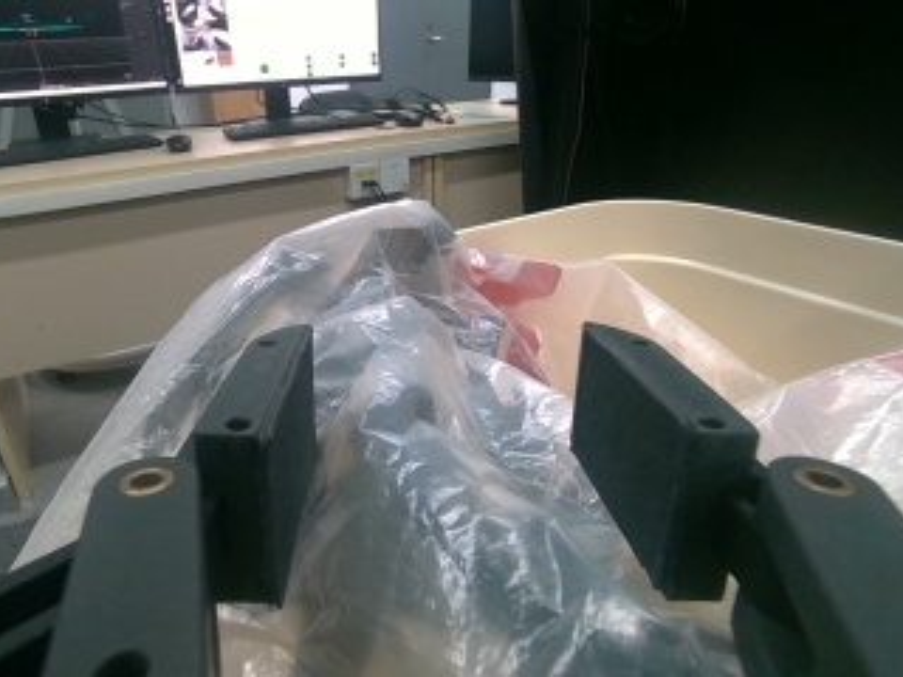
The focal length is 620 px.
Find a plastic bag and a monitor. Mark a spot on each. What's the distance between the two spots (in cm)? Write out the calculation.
Plastic bag: at (469, 574), depth ~ 9.5 cm
Monitor: at (269, 46), depth ~ 166.3 cm
Offset in the image plane ~ 89.6 cm
Depth offset = 166.3 - 9.5 = 156.8 cm
Total distance = sqrt(offset in the image plane**2 + depth offset**2) = sqrt(89.6**2 + 156.8**2) = 180.6 cm
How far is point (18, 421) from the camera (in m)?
1.556
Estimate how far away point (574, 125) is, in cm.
138.1
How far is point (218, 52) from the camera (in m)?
1.615
